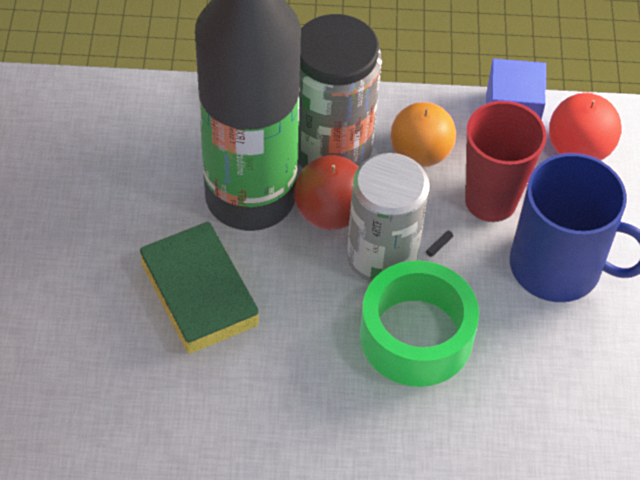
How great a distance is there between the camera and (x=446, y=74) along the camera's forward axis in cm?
267.8

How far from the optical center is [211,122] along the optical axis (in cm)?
124.0

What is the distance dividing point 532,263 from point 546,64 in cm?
147.0

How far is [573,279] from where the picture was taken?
4.232 feet

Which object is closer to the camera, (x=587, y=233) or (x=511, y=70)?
(x=587, y=233)

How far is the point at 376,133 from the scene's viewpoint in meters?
1.425

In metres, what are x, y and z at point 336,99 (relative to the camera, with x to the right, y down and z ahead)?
(0.015, -0.126, 1.288)

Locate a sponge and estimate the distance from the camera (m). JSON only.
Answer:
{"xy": [199, 287], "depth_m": 1.288}

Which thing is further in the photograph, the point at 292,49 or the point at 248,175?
the point at 248,175

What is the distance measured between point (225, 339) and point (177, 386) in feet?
0.206

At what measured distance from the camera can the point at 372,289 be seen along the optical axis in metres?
1.268

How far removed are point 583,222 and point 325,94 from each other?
0.275 metres

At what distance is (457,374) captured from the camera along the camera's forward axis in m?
1.278

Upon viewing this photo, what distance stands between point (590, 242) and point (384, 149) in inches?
10.23

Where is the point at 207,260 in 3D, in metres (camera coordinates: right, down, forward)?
(-0.102, 0.019, 1.305)

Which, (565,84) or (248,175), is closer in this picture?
(248,175)

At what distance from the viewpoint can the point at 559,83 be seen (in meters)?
2.674

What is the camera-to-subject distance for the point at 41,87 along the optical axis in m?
1.444
